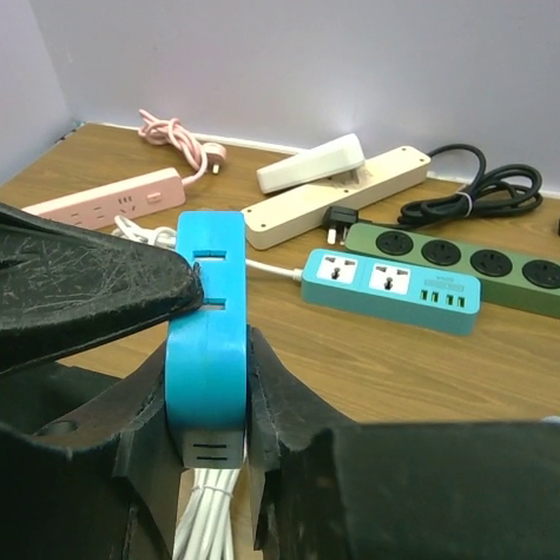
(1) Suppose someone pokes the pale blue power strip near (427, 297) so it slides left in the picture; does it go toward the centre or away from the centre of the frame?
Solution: toward the centre
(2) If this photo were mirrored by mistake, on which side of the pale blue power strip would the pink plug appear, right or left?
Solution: right
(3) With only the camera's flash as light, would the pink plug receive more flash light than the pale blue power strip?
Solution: no
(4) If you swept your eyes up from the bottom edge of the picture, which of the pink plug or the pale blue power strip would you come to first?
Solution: the pale blue power strip
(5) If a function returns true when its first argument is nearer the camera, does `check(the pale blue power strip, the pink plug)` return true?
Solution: yes
